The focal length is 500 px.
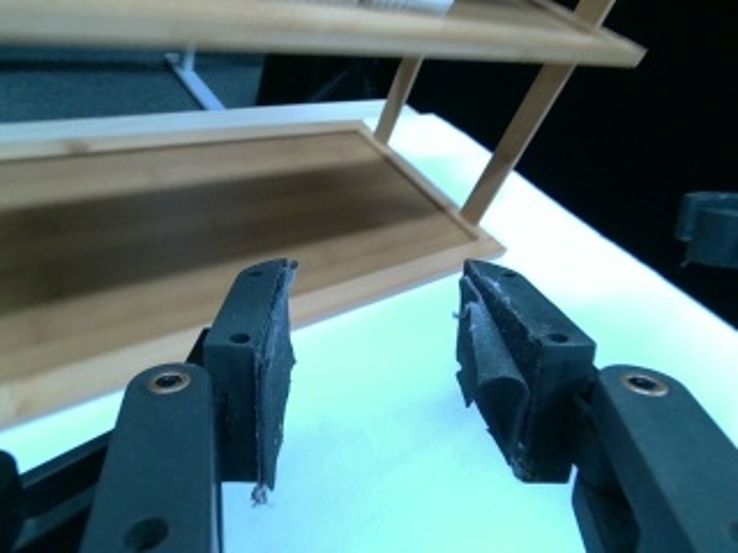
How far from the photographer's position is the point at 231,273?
0.33 metres

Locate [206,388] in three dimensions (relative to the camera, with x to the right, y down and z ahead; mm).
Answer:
(-22, 15, 66)

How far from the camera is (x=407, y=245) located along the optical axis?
423 mm

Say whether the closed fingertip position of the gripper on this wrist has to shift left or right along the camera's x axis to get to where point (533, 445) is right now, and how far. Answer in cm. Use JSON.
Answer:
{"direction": "right", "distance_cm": 2.4}

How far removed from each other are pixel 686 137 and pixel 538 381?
1076 millimetres

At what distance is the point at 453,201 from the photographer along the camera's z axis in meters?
0.49

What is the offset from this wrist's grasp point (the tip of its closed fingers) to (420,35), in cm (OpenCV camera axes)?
(2.0, -11.0, 10.0)

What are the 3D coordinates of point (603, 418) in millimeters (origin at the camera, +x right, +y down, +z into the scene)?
(31, 19, 68)

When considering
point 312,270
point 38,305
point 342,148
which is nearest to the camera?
point 38,305

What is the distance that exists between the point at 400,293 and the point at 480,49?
0.19 metres

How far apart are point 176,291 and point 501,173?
286 millimetres

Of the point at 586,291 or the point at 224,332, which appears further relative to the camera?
the point at 586,291

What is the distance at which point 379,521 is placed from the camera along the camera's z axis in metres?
0.25

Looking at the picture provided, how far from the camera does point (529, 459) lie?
0.264ft

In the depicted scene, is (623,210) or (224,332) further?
(623,210)

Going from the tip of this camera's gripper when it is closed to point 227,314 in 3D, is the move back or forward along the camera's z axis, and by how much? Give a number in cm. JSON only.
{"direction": "back", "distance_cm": 3.2}

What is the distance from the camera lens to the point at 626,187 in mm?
1033

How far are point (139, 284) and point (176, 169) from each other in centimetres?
13.2

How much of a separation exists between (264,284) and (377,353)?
0.810 feet

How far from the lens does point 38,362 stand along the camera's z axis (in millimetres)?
243

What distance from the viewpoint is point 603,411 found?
0.07m

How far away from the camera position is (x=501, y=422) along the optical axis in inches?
3.24

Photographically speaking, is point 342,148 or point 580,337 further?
point 342,148

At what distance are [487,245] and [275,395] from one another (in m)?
0.40

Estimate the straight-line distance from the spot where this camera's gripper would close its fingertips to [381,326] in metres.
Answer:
0.24

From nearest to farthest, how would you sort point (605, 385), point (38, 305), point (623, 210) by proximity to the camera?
point (605, 385) → point (38, 305) → point (623, 210)

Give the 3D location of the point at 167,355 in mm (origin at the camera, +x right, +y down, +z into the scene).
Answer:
(-111, 44, 268)
